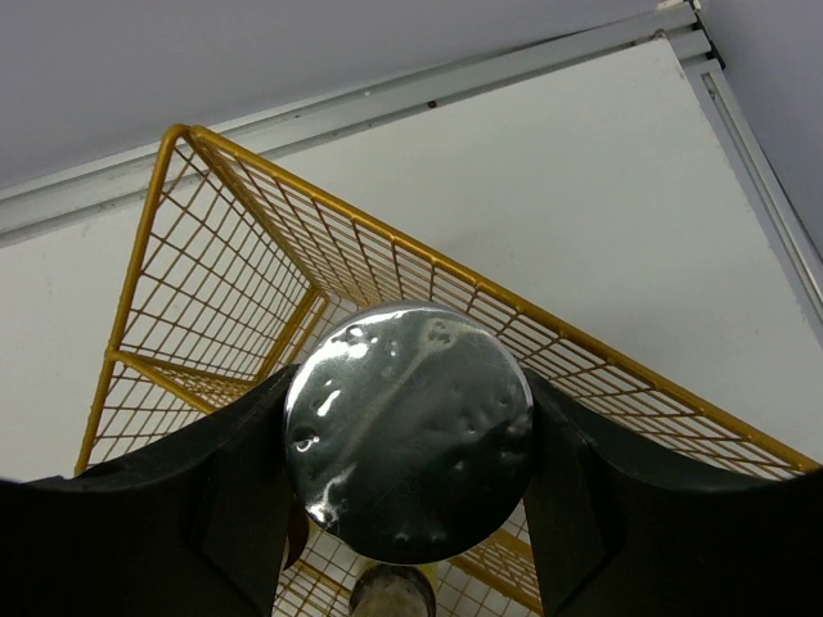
| width of the silver-lidded jar | 2.1 inches |
